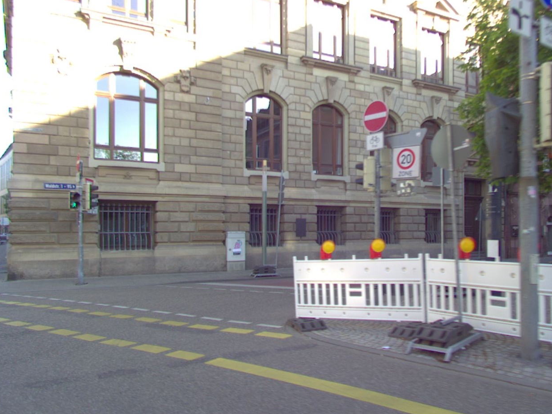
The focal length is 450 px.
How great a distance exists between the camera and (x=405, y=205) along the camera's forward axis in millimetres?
22437

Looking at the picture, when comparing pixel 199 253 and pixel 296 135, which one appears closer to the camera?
pixel 199 253

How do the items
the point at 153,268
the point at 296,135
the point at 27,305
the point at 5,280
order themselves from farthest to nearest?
the point at 296,135, the point at 153,268, the point at 5,280, the point at 27,305

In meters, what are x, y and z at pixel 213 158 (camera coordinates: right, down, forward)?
(-2.50, -1.91, 18.48)

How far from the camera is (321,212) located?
2123 cm

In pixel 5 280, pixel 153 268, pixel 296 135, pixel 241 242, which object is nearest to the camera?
pixel 5 280

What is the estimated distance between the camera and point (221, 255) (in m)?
18.3

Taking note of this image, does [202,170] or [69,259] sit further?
[202,170]

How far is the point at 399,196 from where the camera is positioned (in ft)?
72.7

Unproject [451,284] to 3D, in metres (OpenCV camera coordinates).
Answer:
(2.41, 1.04, 5.91)

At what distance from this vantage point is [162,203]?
17.5m

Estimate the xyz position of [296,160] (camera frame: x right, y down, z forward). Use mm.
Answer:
(932, -2017, 20198)

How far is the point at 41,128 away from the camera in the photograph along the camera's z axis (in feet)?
53.1

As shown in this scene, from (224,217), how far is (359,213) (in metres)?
6.78

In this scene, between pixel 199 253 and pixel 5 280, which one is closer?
pixel 5 280

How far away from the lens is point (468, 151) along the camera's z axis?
18.7 feet

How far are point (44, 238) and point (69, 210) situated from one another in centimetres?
120

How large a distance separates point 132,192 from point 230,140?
4467 mm

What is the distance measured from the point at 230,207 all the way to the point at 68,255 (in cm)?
613

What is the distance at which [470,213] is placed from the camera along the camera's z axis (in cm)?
2534

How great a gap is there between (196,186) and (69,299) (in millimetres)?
8116

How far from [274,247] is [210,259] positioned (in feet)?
9.45

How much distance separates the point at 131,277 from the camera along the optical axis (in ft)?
52.9
